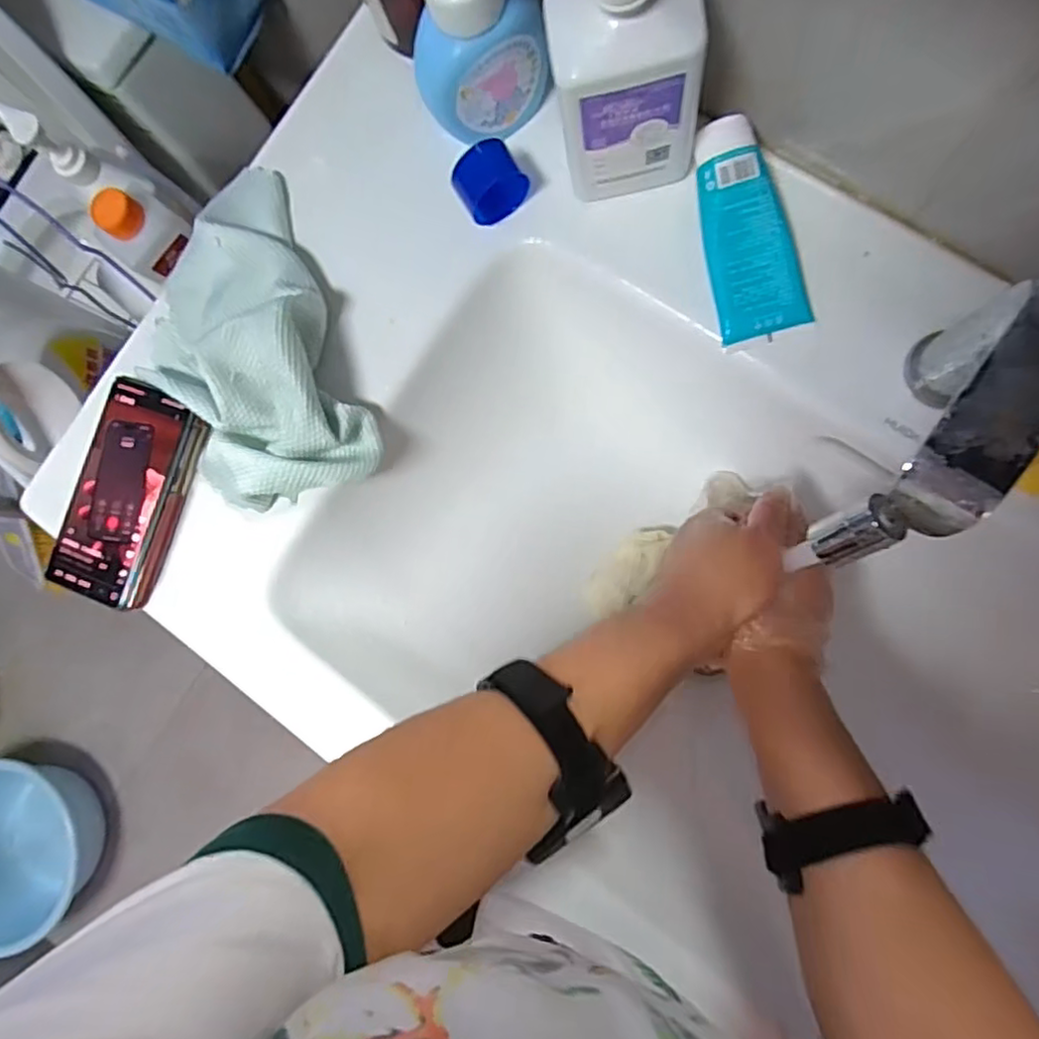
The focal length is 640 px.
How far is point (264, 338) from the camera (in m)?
0.426
